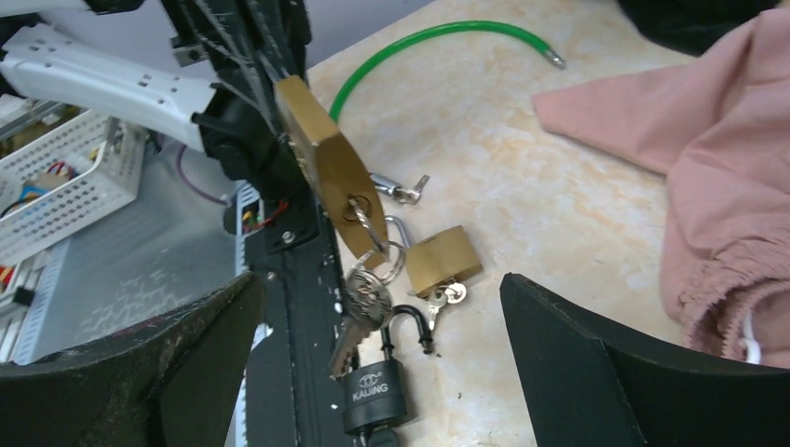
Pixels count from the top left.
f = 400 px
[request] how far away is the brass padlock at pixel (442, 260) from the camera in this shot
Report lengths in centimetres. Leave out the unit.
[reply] 37.5
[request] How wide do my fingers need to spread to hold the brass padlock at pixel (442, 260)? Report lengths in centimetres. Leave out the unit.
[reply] 6.4
